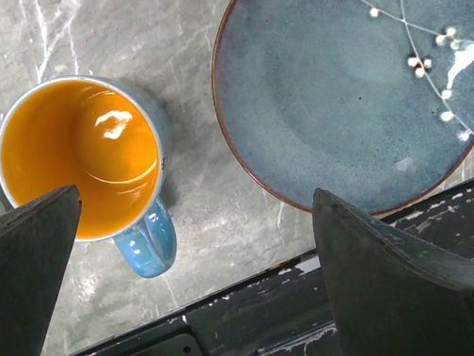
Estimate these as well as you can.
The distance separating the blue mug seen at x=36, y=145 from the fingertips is 5.3 inches.
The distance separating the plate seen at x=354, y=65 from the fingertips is 8.5 inches.
